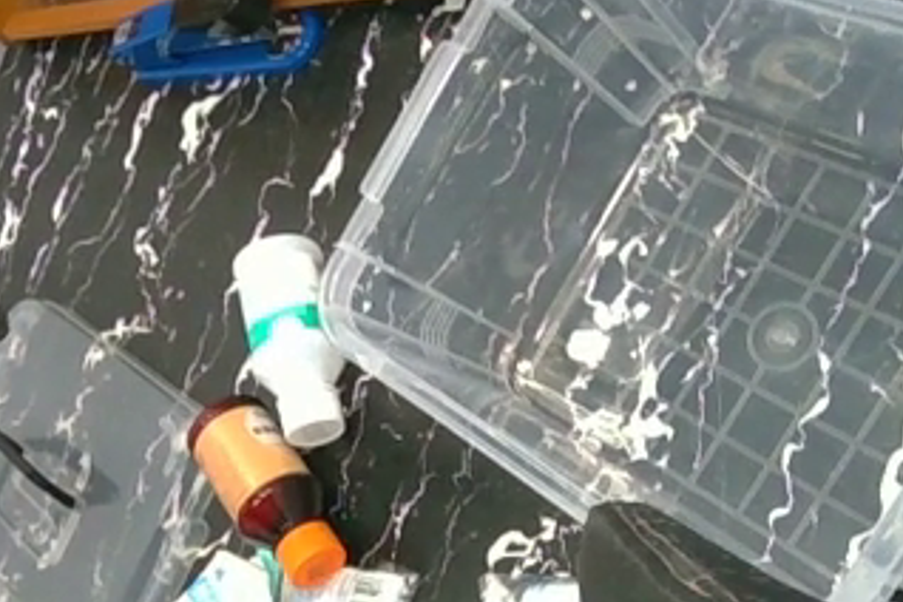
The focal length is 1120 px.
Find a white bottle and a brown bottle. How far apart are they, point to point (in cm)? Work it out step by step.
White bottle: at (276, 268), depth ~ 54.1 cm
Brown bottle: at (262, 481), depth ~ 51.2 cm
Gap across the image ~ 10.1 cm
Depth gap = 54.1 - 51.2 = 2.9 cm
Straight-line distance = sqrt(gap across the image**2 + depth gap**2) = sqrt(10.1**2 + 2.9**2) = 10.5 cm
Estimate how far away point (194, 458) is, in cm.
55.3
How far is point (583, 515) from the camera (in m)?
0.32
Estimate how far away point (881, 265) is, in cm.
39.8
